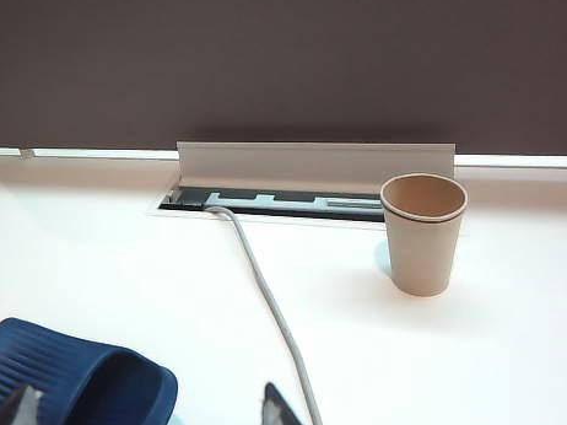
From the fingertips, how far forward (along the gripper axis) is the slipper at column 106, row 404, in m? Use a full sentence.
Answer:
For the fingertips to be even with the slipper at column 106, row 404, the arm must advance 0.193 meters.
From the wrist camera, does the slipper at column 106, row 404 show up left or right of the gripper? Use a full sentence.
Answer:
Relative to my fingers, the slipper at column 106, row 404 is on my left.
